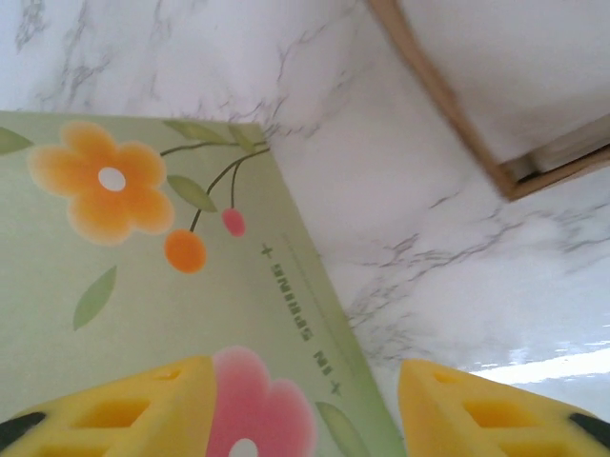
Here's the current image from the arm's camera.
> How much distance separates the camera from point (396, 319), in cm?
18.8 cm
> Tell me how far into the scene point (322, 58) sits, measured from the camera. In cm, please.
17.9 cm
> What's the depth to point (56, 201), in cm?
11.1 cm
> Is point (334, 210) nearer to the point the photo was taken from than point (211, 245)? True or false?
False
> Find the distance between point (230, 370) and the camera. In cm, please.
13.4 cm
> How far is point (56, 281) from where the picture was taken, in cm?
10.3 cm
